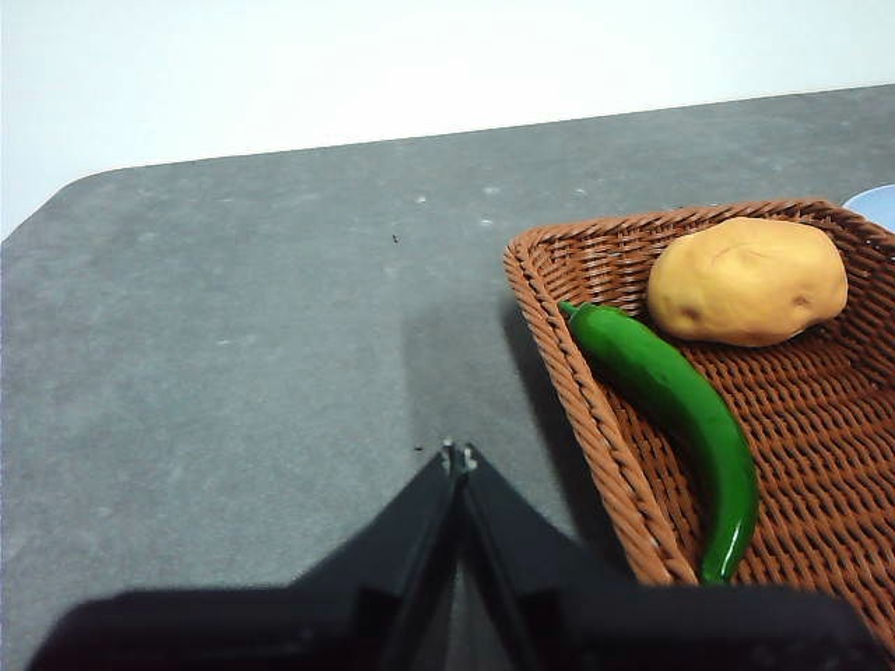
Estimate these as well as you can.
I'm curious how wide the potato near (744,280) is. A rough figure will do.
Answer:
Roughly 6 centimeters.
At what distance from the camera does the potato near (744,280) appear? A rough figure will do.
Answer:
It's roughly 30 centimeters from the lens.
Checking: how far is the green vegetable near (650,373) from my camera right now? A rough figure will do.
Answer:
I'd estimate 28 centimeters.
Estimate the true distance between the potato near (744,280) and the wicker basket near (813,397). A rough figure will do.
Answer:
Close to 6 centimeters.
